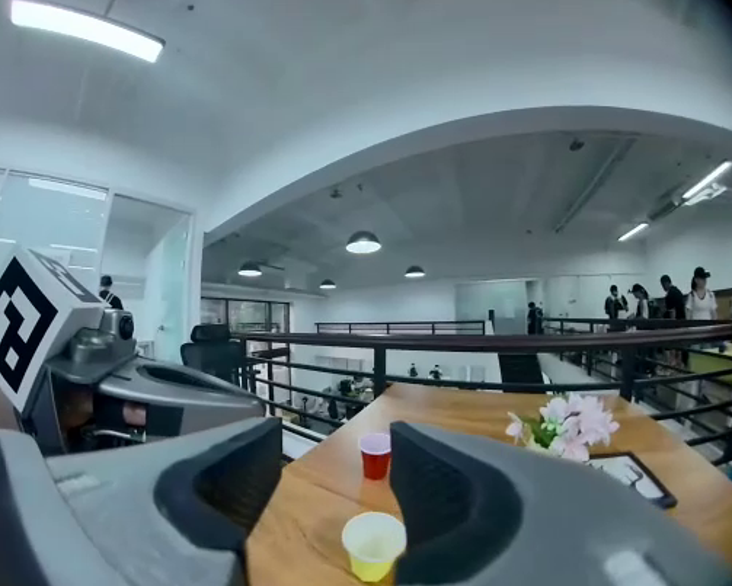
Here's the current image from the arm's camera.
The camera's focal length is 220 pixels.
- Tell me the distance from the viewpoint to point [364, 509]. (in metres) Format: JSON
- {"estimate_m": 0.28}
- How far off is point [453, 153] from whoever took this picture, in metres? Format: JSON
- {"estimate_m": 3.18}
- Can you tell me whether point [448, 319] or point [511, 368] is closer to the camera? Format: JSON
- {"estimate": "point [511, 368]"}
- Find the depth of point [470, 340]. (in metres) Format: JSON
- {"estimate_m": 1.04}
